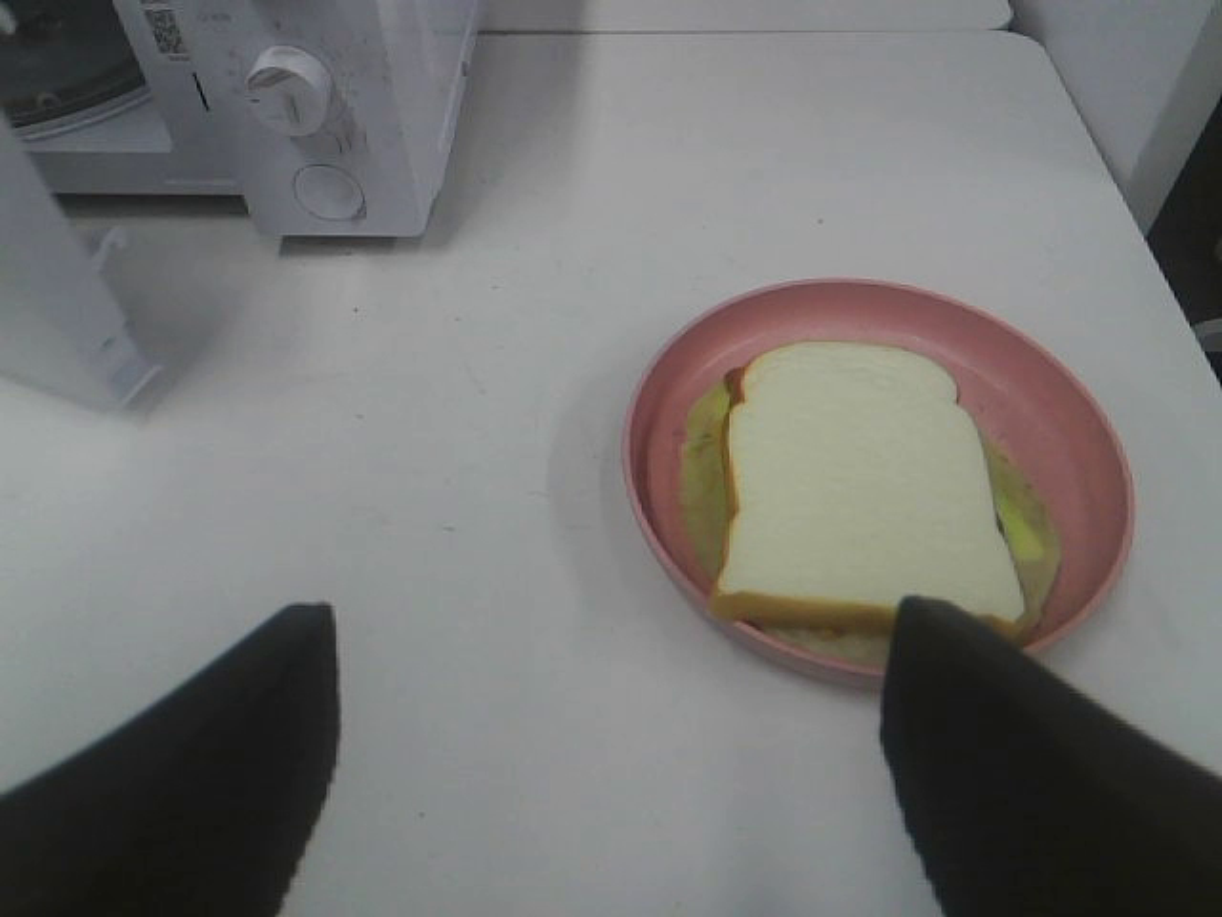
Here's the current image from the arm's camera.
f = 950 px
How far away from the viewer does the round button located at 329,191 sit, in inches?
Around 20 inches.
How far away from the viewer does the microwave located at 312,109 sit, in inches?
Around 17 inches.
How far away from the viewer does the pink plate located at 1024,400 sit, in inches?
Around 17 inches.
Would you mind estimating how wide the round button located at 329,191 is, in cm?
Somewhere near 3 centimeters.
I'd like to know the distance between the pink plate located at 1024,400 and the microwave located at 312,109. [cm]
That's roughly 35 centimeters.
